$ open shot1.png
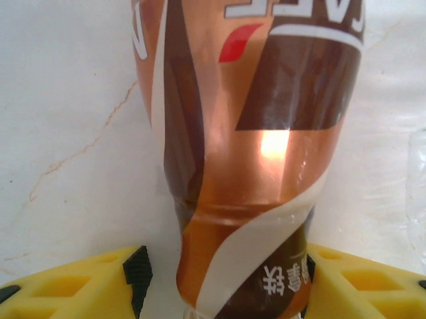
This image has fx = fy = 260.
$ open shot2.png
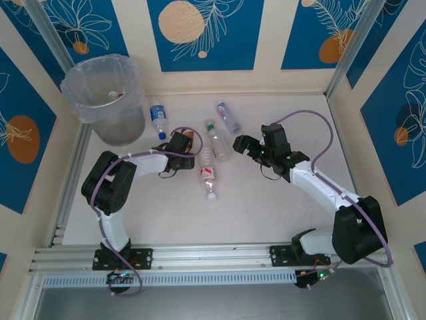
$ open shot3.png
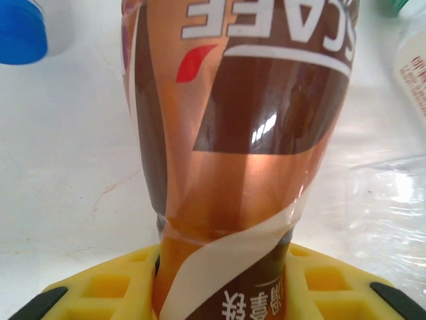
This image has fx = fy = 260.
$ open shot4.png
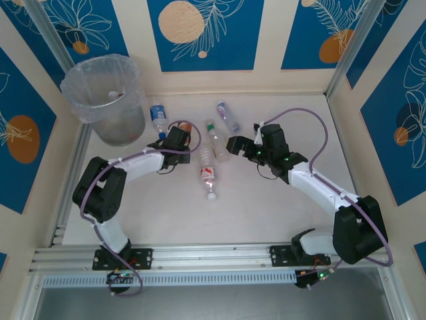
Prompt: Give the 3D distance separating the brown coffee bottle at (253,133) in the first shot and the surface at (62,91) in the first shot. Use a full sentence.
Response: The brown coffee bottle at (253,133) in the first shot and the surface at (62,91) in the first shot are 0.080 m apart.

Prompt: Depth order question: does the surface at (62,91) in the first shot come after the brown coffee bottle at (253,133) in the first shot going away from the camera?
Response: yes

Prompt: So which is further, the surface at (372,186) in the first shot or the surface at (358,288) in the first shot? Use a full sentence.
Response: Out of the surface at (372,186) in the first shot and the surface at (358,288) in the first shot, the one further from the camera is the surface at (372,186) in the first shot.

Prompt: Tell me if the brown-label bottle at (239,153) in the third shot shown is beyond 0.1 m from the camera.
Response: no

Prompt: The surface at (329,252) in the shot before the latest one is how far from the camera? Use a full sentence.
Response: The depth at the surface at (329,252) in the shot before the latest one is 0.141 m.

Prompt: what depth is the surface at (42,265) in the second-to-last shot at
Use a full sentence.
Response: The z-distance from the camera to the surface at (42,265) in the second-to-last shot is 0.132 m.

